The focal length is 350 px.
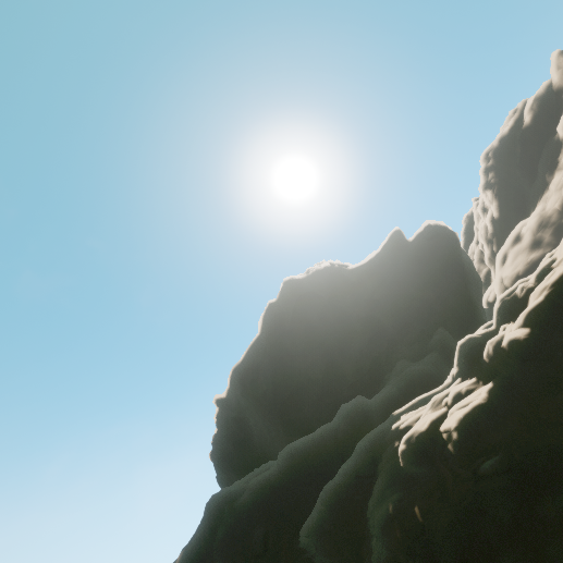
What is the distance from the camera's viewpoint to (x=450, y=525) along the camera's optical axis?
10.4 meters

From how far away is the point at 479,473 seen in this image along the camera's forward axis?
11.5m

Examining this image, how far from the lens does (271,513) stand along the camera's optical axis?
21134 mm

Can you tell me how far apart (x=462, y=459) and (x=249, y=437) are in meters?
41.2

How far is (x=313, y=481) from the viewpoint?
22607 mm

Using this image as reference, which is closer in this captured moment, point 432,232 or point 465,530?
point 465,530

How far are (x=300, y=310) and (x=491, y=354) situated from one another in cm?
3068

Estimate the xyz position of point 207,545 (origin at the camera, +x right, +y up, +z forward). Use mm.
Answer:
(-4701, -17078, 22454)

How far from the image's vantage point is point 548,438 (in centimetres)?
1064

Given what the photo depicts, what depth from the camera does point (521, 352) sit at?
1145 centimetres

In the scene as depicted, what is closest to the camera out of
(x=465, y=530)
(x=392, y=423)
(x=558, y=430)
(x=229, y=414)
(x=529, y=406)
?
(x=465, y=530)

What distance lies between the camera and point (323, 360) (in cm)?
4034

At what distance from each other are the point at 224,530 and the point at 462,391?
1772cm

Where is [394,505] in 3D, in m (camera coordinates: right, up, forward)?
(4.22, -8.30, 12.39)

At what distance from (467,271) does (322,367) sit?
23.1 metres

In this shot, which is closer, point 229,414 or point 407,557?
point 407,557

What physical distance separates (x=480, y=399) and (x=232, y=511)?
18440 mm

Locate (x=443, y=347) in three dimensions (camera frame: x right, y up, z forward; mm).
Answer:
(16547, -6758, 34090)

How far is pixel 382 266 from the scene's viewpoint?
44.9 metres

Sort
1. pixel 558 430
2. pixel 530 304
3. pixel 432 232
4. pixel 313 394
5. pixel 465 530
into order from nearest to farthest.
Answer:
1. pixel 465 530
2. pixel 558 430
3. pixel 530 304
4. pixel 313 394
5. pixel 432 232

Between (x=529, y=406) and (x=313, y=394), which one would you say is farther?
(x=313, y=394)

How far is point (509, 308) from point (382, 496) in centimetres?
929

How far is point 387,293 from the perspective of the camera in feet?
144
